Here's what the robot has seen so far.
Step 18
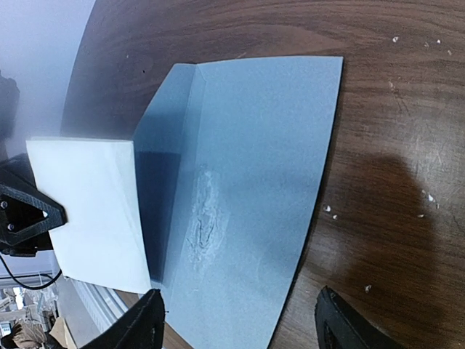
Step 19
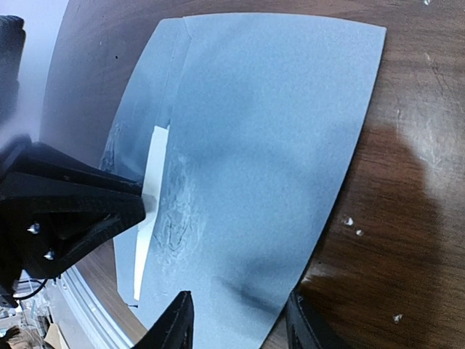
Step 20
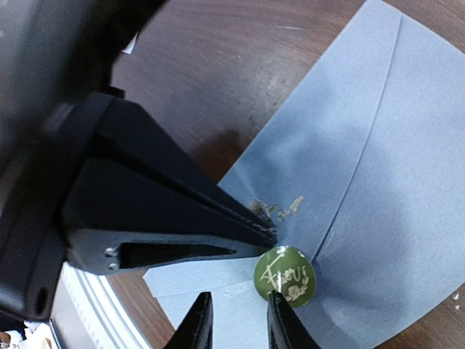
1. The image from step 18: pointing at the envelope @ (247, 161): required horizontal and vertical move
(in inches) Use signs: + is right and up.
0.2, 1.5
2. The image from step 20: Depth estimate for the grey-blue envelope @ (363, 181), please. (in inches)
3.4
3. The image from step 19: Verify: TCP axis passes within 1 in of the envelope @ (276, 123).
No.
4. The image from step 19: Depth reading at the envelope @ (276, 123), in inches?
3.8
